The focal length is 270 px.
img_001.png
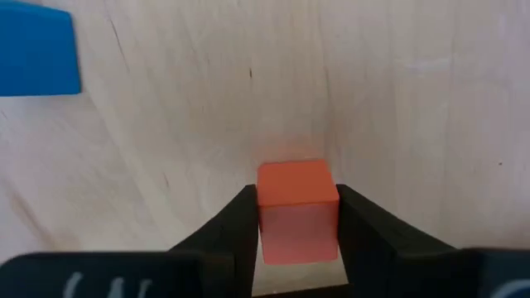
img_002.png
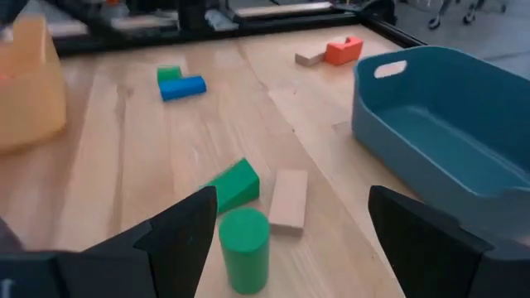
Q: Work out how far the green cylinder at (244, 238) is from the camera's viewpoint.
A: 14.8 centimeters.
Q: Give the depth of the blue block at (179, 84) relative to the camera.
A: 35.4 centimeters.
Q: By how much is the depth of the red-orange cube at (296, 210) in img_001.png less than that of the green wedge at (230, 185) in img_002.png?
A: 14.2 centimeters.
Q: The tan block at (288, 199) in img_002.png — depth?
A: 22.4 centimeters.
